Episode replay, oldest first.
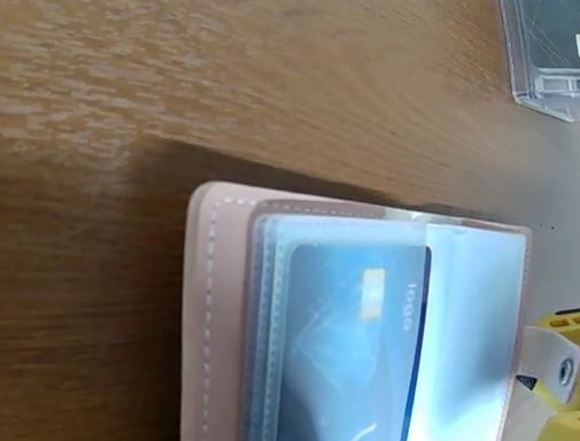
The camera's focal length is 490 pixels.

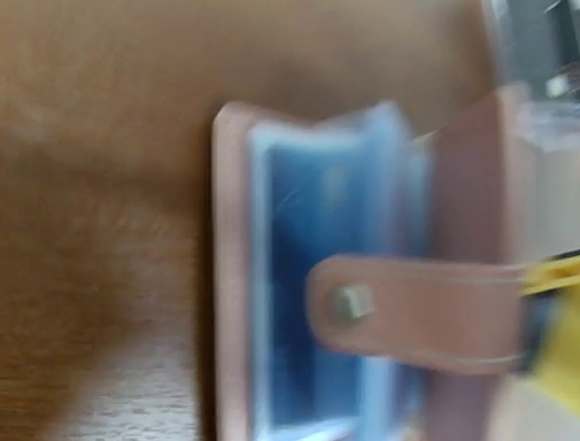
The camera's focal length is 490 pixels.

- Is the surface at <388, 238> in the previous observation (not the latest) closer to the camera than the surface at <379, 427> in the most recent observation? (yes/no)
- Yes
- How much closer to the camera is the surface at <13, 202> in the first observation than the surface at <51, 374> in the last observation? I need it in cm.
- 2.9 cm
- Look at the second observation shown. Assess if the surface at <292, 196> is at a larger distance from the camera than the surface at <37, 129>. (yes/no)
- Yes
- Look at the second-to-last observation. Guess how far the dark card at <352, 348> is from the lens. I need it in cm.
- Approx. 9.6 cm
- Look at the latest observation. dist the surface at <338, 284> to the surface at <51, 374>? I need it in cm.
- Approx. 7.1 cm
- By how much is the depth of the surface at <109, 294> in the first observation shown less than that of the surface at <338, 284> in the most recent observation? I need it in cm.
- 3.3 cm
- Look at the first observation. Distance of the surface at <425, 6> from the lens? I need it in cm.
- Approx. 13.7 cm
